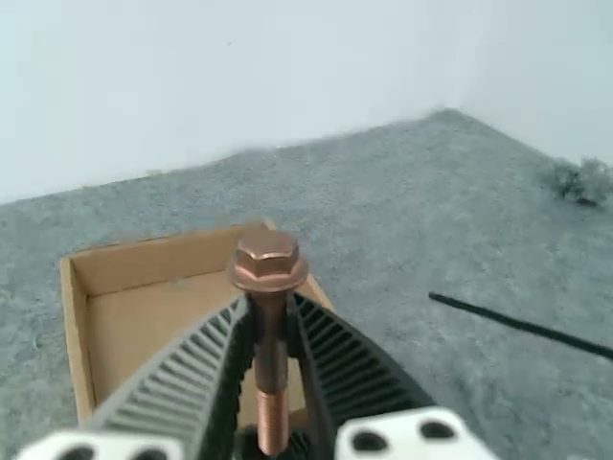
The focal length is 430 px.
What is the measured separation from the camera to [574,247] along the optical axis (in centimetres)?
46.9

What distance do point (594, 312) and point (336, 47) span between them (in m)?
0.43

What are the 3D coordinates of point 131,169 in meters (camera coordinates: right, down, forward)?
(-0.214, -0.079, 0.530)

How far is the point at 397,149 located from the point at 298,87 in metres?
0.16

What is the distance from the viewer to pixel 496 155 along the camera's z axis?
1.985 feet

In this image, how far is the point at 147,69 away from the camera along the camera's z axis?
0.47 metres

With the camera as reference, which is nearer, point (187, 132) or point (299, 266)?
point (299, 266)

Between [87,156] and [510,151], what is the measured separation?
55.3cm

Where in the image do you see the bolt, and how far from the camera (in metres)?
(270, 357), 0.130 metres

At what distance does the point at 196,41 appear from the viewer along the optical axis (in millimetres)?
482

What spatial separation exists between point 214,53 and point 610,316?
0.49 meters

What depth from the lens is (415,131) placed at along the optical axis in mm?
641

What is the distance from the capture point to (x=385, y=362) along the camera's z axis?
9.2 cm

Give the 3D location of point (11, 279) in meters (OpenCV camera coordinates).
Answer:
(-0.263, 0.041, 0.387)

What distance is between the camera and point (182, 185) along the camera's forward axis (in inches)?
19.95

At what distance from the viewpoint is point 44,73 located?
42.4 cm

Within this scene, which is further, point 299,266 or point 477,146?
point 477,146
